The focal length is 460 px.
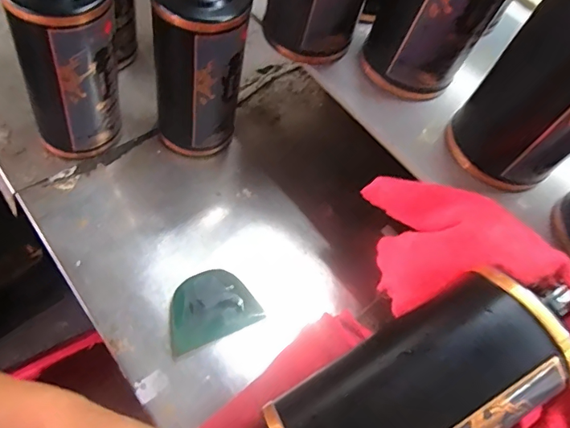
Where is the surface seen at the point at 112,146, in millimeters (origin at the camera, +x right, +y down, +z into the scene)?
(-173, -67, 446)

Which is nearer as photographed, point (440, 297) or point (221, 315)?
point (440, 297)

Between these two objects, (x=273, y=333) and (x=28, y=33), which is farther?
(x=273, y=333)

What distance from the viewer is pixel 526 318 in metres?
0.275

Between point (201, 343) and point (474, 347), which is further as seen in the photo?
point (201, 343)

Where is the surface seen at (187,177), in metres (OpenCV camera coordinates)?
(-0.098, -0.037, 0.455)

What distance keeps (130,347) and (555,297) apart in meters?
0.299

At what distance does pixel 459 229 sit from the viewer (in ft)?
1.060

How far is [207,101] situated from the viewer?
0.400 m

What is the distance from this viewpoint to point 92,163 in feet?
1.432

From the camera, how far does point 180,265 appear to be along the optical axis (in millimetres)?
405

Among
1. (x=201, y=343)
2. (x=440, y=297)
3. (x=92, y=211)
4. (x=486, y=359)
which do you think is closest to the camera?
(x=486, y=359)

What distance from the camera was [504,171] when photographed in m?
0.343

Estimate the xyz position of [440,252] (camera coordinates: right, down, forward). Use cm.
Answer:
(10.7, 2.6, 33.6)

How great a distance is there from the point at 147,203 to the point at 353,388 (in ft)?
0.830

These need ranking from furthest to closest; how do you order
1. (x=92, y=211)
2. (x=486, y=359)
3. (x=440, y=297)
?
(x=92, y=211), (x=440, y=297), (x=486, y=359)

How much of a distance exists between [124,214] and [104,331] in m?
0.108

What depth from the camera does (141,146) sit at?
0.460 metres

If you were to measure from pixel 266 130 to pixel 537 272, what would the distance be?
0.296 metres

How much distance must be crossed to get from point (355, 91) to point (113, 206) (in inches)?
9.49

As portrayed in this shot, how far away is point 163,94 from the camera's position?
40.1 cm

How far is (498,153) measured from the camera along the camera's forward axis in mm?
345

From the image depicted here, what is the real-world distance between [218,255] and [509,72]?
10.48 inches
